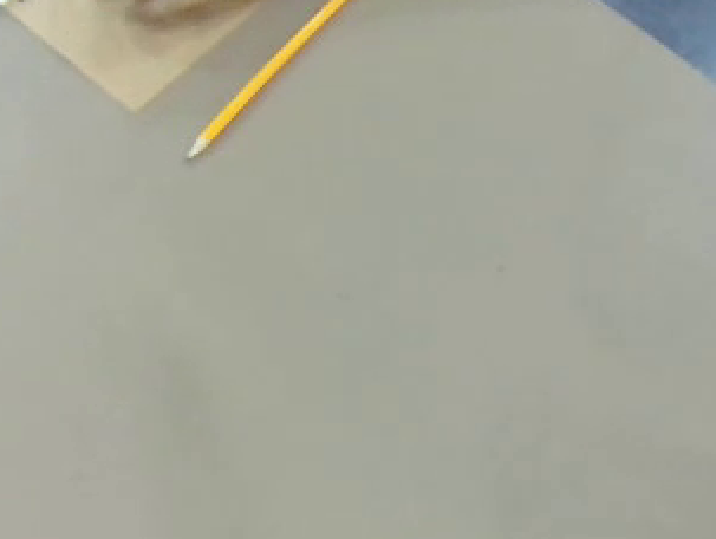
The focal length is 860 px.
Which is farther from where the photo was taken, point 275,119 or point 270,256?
point 275,119

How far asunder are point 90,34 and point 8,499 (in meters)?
0.289

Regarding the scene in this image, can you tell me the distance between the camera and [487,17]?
539mm

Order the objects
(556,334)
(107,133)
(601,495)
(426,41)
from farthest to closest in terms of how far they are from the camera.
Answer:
(426,41), (107,133), (556,334), (601,495)

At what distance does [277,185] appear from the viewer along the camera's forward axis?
48.4 cm

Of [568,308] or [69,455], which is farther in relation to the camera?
[568,308]

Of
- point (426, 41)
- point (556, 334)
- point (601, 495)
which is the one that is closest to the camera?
point (601, 495)

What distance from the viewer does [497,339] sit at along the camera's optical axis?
452 mm

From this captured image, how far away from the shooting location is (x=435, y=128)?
19.80 inches

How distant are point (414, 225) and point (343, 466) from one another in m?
0.140

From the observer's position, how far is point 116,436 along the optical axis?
426 mm

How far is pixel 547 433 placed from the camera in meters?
0.433

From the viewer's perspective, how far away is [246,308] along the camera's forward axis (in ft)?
1.493

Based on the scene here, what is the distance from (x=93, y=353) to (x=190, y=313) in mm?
57

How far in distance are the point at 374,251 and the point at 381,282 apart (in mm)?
19

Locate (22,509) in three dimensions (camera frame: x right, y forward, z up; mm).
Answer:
(-176, 409, -118)

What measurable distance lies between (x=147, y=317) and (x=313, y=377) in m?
0.095

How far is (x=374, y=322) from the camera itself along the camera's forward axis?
45.3 centimetres

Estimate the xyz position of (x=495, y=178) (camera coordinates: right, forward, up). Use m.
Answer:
(0.078, 0.491, 0.053)

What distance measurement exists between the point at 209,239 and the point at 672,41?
58.49 inches

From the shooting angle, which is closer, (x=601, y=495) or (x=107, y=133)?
(x=601, y=495)

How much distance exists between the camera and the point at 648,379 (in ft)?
1.463

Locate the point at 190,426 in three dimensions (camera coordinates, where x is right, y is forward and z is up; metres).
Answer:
(-0.087, 0.429, -0.079)
